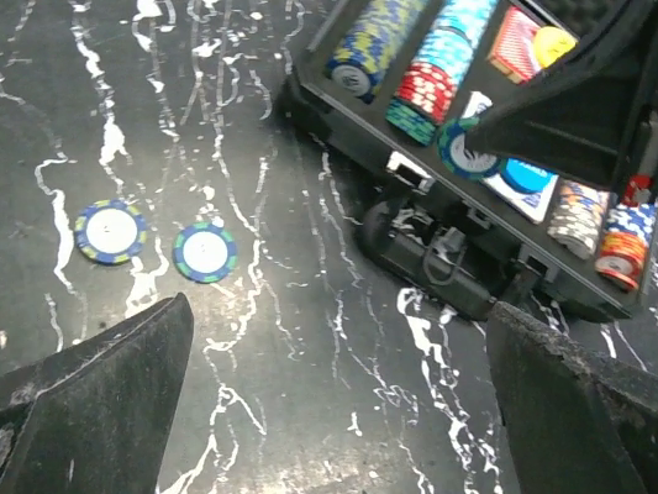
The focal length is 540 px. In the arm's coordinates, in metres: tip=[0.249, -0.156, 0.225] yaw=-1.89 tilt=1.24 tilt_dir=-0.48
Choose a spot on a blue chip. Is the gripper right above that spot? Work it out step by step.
Blue chip: pixel (205, 245)
Spot straight below the gripper: (193, 374)
Gap right in the image ≈ -0.002 m
Gap up in the image ≈ 0.082 m
Image right, in the arm's axes = (cos(yaw), sin(yaw)) = (cos(-1.89), sin(-1.89)) = (-0.314, -0.949)
Image up, in the arm's axes = (-sin(yaw), cos(yaw)) = (0.949, -0.314)
Move = gap right × image right + gap up × image up = -0.002 × (-0.314, -0.949) + 0.082 × (0.949, -0.314) = (0.078, -0.024) m
Goal = tip + move = (0.249, -0.156) + (0.078, -0.024) = (0.327, -0.180) m
Distance to move = √(0.078² + (-0.024)²) = 0.082 m
Lined up (within 0.02 m)? 0.082 ≥ 0.02, so no
